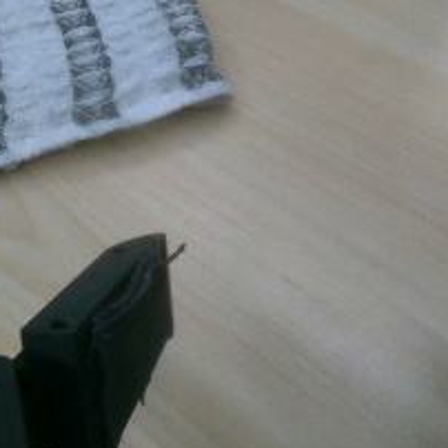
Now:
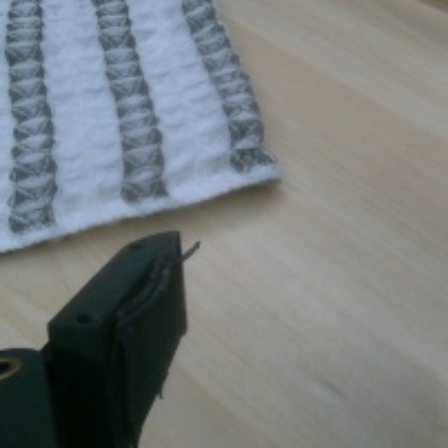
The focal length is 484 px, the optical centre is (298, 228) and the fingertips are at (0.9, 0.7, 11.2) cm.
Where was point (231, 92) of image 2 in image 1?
[178, 14]
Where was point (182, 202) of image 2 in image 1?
[135, 122]
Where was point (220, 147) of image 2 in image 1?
[169, 66]
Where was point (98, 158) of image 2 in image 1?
[48, 86]
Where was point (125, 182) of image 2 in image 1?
[76, 106]
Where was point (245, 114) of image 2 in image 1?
[192, 33]
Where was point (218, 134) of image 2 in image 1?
[167, 55]
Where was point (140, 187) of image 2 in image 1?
[92, 110]
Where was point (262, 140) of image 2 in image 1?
[211, 59]
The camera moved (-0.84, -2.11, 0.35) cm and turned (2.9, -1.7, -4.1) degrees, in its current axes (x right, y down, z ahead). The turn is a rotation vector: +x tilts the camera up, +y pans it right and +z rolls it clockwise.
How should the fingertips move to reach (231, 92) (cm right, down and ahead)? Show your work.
Match in image 1: (178, 14)
Lens distortion: small
Corrected for the turn = (178, 14) rotated by (-2.9, 1.7, 4.1) degrees = (210, 37)
Parallax in y = 37 − 92 = -55 px
Pixels from centre = 37 − 228 = -191 px
Depth = (focal length × move down − pixels from centre × move ahead) / parallax = (484 × (-2.11) − (-191) × 0.35) / (-55) = (-1021.24 − (-66.85)) / (-55) = -954.39 / (-55) = 17.4 cm
Right of the camera = (x − centre x) × depth / focal length = (231 − 298) × 17.4 / 484 = -2.4 cm
Down from the camera = (y − centre y) × depth / focal length = (92 − 228) × 17.4 / 484 = -4.9 cm
Offset = (right, down, depth) − fingertips = (-2.4, -4.9, 17.4) − (0.9, 0.7, 11.2) = (-3.3, -5.6, 6.2) cm
Between the fingers? no
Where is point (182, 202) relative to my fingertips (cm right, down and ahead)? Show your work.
Match in image 1: (135, 122)
Lens distortion: small
Corrected for the turn = (135, 122) rotated by (-2.9, 1.7, 4.1) degrees = (159, 138)
Parallax in y = 138 − 202 = -64 px
Pixels from centre = 138 − 228 = -90 px
Depth = (focal length × move down − pixels from centre × move ahead) / parallax = (484 × (-2.11) − (-90) × 0.35) / (-64) = (-1021.24 − (-31.5)) / (-64) = -989.74 / (-64) = 15.5 cm
Right of the camera = (x − centre x) × depth / focal length = (182 − 298) × 15.5 / 484 = -3.7 cm
Down from the camera = (y − centre y) × depth / focal length = (202 − 228) × 15.5 / 484 = -0.8 cm
Offset = (right, down, depth) − fingertips = (-3.7, -0.8, 15.5) − (0.9, 0.7, 11.2) = (-4.6, -1.5, 4.3) cm
Between the fingers? no
